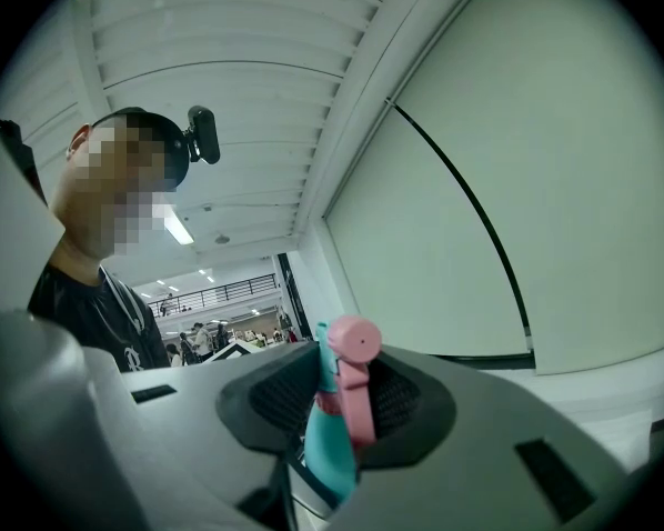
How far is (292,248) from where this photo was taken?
138.94 inches

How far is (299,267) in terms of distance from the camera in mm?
3842

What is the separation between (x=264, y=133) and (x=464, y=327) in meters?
2.400

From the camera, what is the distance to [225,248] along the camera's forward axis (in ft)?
9.802

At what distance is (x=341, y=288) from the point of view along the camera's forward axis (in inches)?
92.60

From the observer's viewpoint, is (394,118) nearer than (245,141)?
Yes

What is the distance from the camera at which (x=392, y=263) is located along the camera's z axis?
1540 millimetres

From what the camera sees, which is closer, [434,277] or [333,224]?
[434,277]

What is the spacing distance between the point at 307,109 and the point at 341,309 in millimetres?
2389

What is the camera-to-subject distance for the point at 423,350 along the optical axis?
55.11 inches

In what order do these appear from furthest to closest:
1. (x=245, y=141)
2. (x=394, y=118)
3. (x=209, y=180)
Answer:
1. (x=209, y=180)
2. (x=245, y=141)
3. (x=394, y=118)

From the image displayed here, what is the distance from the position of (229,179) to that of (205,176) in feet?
0.878

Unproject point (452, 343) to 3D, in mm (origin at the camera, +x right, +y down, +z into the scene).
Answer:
(964, 639, 1106)

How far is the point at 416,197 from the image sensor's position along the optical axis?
1.126m

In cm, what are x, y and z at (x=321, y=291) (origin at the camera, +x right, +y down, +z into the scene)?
(-18.4, 45.8, 290.6)

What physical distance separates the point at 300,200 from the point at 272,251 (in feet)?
4.449

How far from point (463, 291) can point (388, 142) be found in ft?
4.341

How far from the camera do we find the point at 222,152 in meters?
1.302

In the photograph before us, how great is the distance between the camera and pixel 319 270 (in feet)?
9.042

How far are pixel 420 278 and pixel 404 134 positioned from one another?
116.3 centimetres

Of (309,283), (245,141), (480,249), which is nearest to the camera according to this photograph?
(480,249)

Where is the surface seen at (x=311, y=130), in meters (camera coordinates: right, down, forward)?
(-0.221, -1.395, 1.440)

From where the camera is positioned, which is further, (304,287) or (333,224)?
(304,287)
